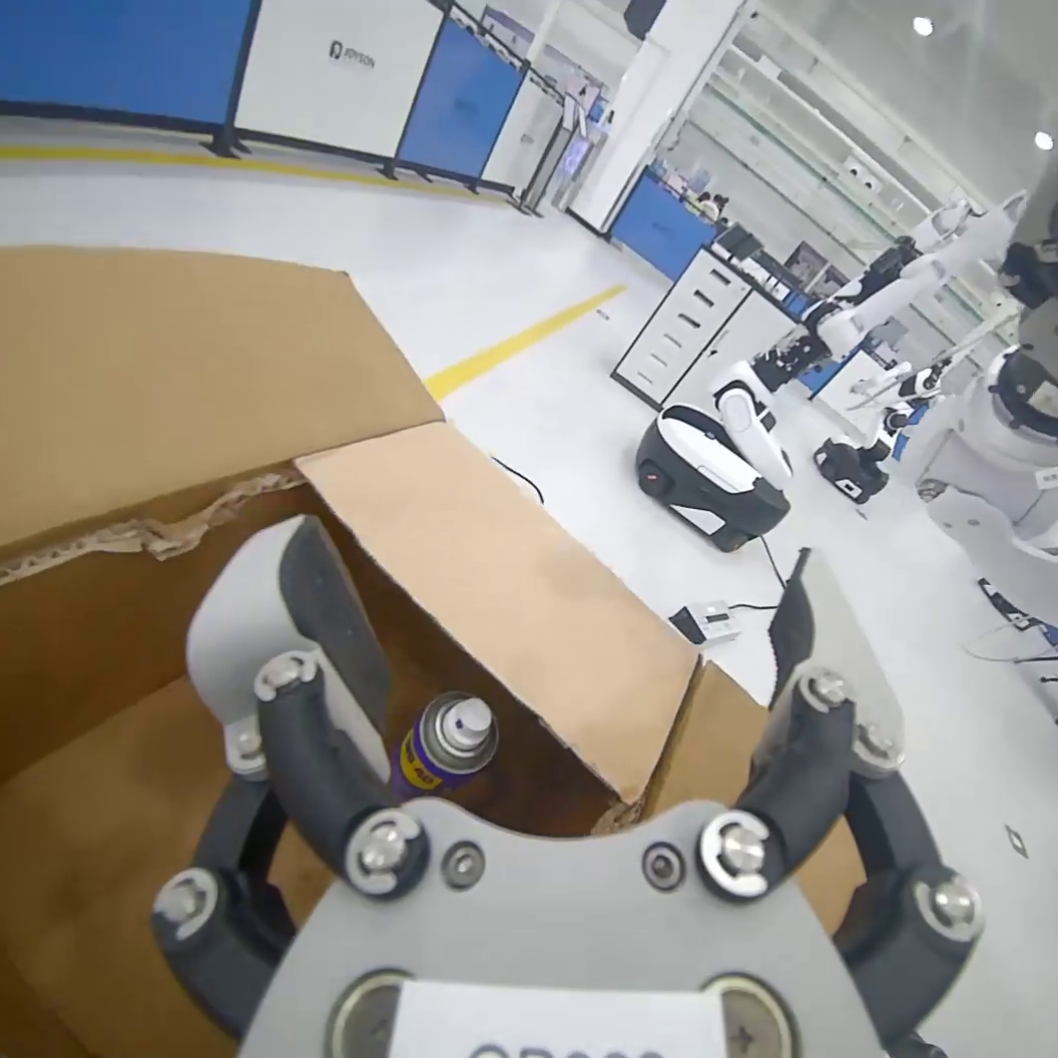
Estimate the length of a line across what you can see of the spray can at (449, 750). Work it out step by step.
Physical size ≈ 4.0 cm
Edges: (413, 726), (478, 770)
Size in pixels = √((478 − 413)² + (770 − 726)²) = 78 px
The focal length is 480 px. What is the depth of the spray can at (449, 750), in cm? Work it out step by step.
Distance = focal length × physical size ÷ size in pixels = 480 × 4.0 ÷ 78 = 24.6 cm
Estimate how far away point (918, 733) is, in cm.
213.6
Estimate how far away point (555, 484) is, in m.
1.85
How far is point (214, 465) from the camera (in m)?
0.20
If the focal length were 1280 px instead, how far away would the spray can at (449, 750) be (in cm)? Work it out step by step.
Distance = focal length × physical size ÷ size in pixels = 1280 × 4.0 ÷ 78 = 65.6 cm
